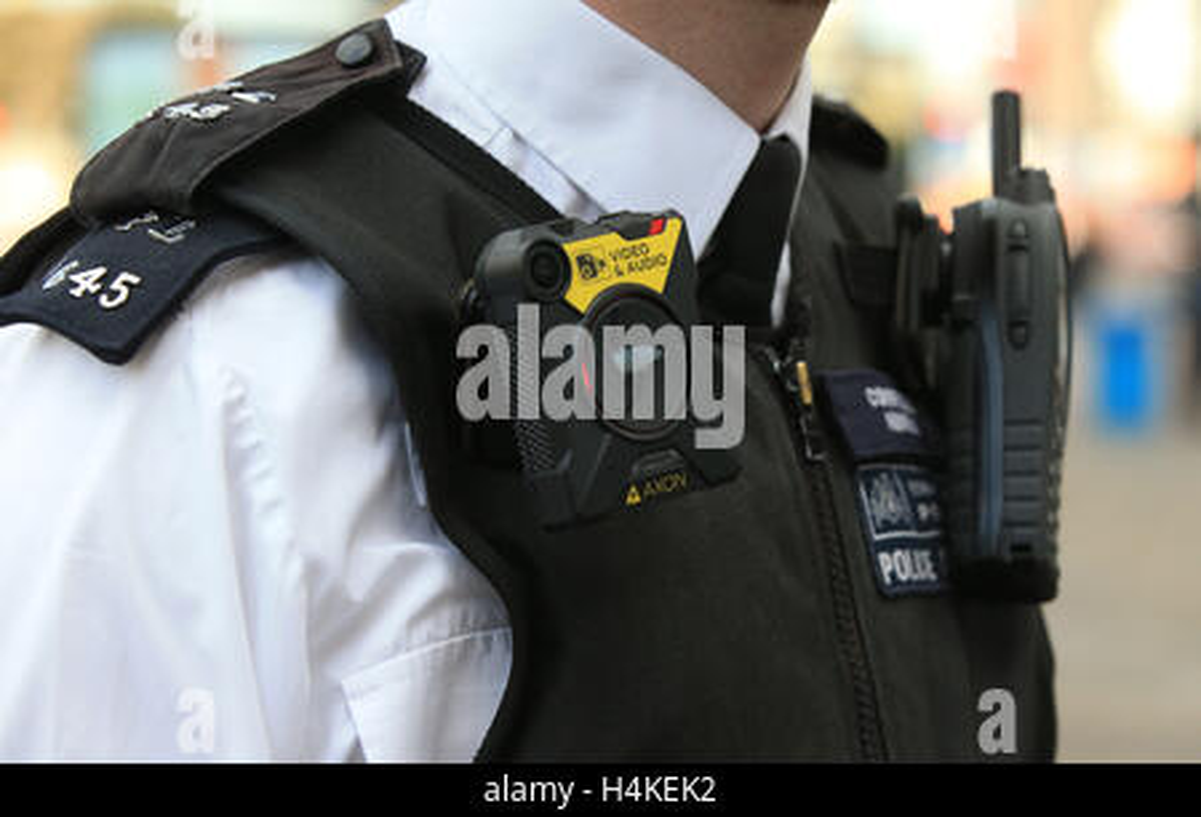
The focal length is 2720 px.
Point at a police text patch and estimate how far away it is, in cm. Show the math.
Position in the image: (903, 529)
Endpoints: (887, 465), (919, 594)
Apparent span = sqrt((919 - 887)^2 + (594 - 465)^2) = 133 px
Physical span ≈ 4.4 cm
Depth = focal length * physical span / apparent span = 2720 * 4.4 / 133 = 90.0 cm
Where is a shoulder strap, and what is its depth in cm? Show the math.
Position in the image: (233, 124)
Endpoints: (73, 206), (396, 44)
Apparent span = sqrt((396 - 73)^2 + (206 - 44)^2) = 361 px
Physical span ≈ 10.8 cm
Depth = focal length * physical span / apparent span = 2720 * 10.8 / 361 = 81.4 cm
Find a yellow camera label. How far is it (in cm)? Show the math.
Position in the image: (620, 262)
Endpoints: (564, 295), (679, 238)
Apparent span = sqrt((679 - 564)^2 + (295 - 238)^2) = 128 px
Physical span ≈ 3.7 cm
Depth = focal length * physical span / apparent span = 2720 * 3.7 / 128 = 78.6 cm
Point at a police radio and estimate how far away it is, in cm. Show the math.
Position in the image: (996, 367)
Endpoints: (996, 94), (1007, 596)
Apparent span = sqrt((1007 - 996)^2 + (596 - 94)^2) = 502 px
Physical span ≈ 17.2 cm
Depth = focal length * physical span / apparent span = 2720 * 17.2 / 502 = 93.2 cm
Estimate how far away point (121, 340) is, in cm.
75.9
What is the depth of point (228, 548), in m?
0.76
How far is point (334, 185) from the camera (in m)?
0.81
